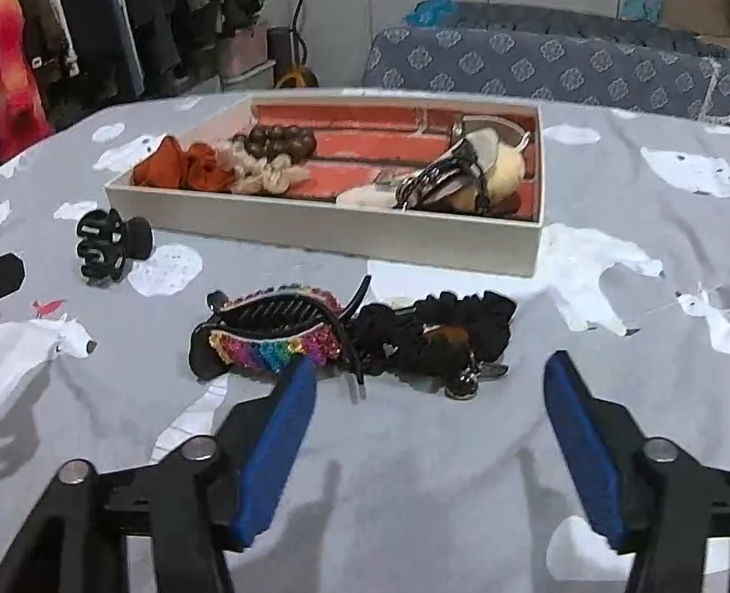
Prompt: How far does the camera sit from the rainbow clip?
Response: roughly 19.1 centimeters

